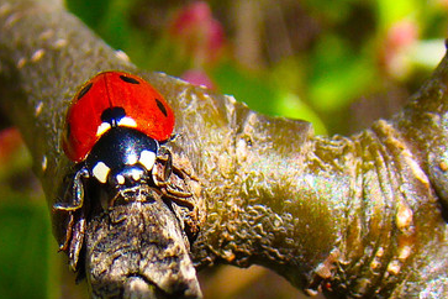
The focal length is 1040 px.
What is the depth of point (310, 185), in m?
0.06
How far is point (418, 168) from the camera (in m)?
0.06
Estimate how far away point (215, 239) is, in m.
0.05
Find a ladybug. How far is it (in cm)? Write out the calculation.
Pixel: (114, 143)
Opposite edges: (72, 265), (138, 77)
Size in pixels = sqrt((138 - 72)^2 + (265 - 77)^2) = 199 px
Physical size: about 1.0 cm
Distance from the camera = focal length * physical size / size in pixels = 1040 * 1.0 / 199 = 5.2 cm
